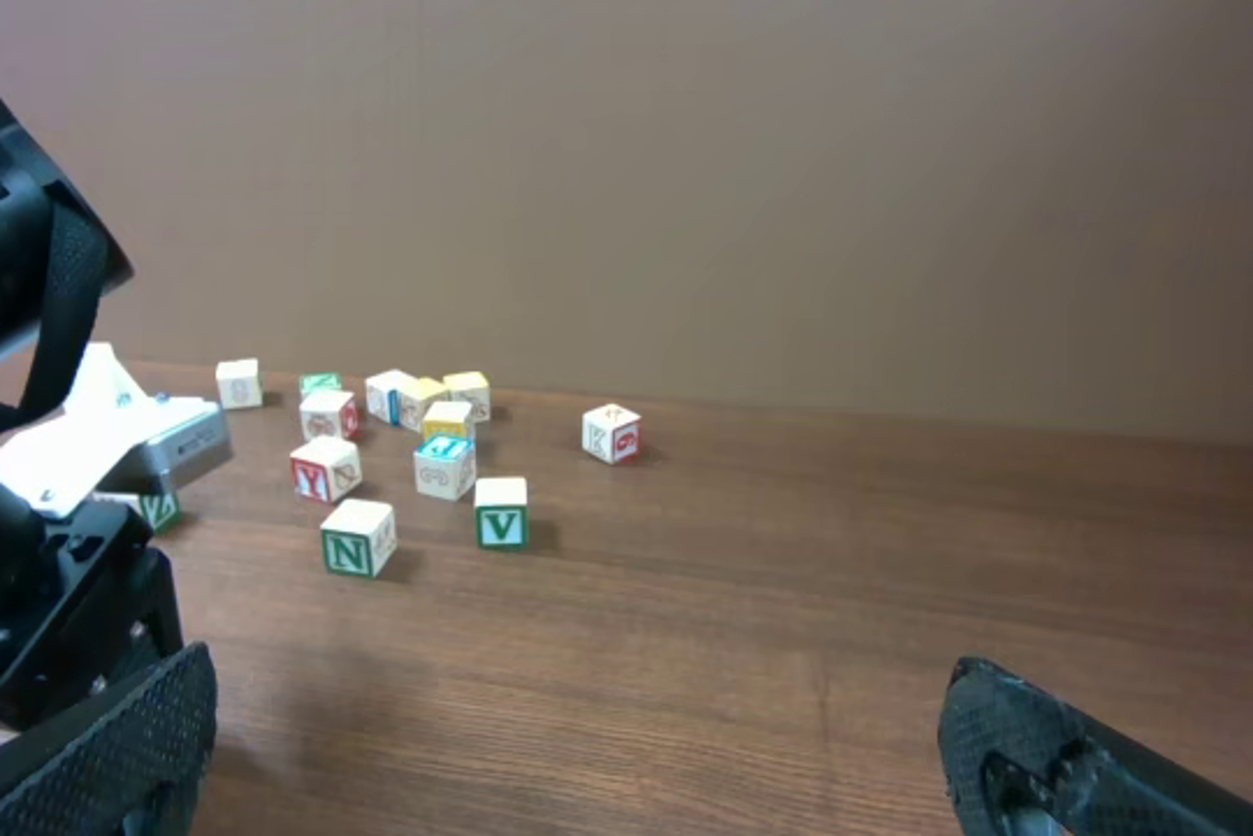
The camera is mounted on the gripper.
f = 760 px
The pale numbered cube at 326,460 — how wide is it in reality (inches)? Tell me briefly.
Maybe 1.6 inches.
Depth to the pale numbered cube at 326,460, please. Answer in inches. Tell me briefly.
Roughly 18.7 inches from the viewpoint.
